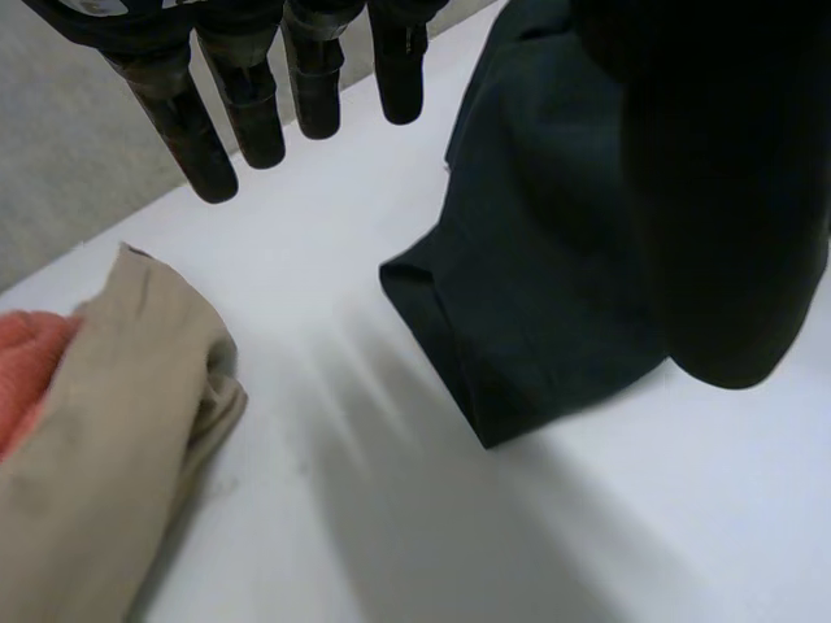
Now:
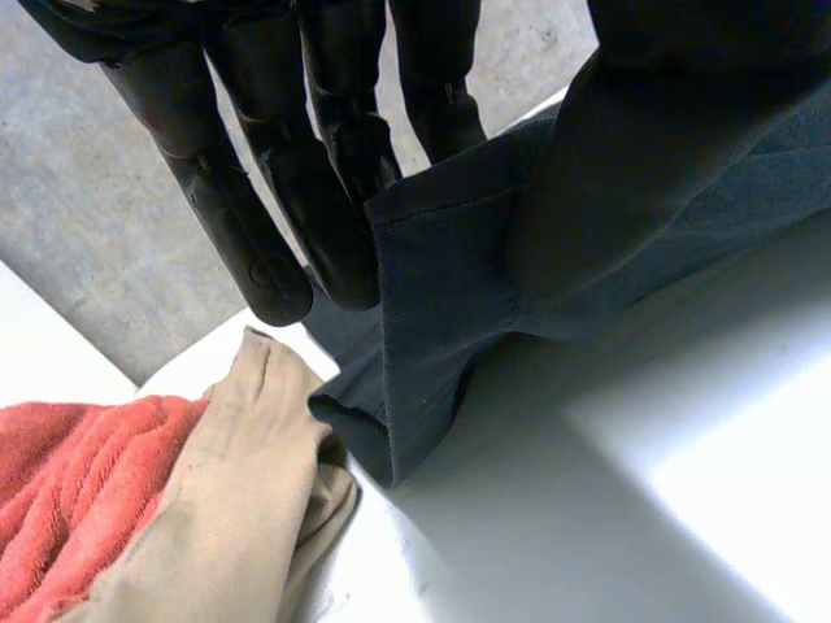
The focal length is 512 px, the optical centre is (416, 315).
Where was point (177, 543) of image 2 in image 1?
[69, 442]
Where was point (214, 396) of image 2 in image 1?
[89, 313]
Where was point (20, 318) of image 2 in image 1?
out of view
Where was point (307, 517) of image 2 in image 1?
[198, 418]
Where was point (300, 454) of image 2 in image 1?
[189, 365]
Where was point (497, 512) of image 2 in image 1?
[366, 408]
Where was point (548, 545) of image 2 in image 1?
[405, 431]
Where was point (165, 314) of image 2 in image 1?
[15, 227]
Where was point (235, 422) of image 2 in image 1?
[117, 337]
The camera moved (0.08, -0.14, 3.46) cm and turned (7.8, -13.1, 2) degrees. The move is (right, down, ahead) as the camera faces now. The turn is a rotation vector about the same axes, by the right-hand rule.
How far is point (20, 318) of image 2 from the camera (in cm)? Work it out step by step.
Match in image 1: out of view, so can't triangulate
Depth: about 60.0 cm
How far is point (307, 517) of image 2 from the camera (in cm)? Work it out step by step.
Match in image 1: (198, 418)
Lens distortion: small
Without the rotation = (198, 418) rotated by (-7.8, 13.1, -2) degrees = (326, 489)
Parallax in y = 489 - 517 = -28 px
Pixels from centre = 489 - 315 = 174 px
Depth = (focal length * move down - pixels from centre * move ahead) / parallax = (512 * (-0.14) - 174 * 3.46) / (-28) = (-71.68 - 602.04) / (-28) = -673.72 / (-28) = 24.1 cm
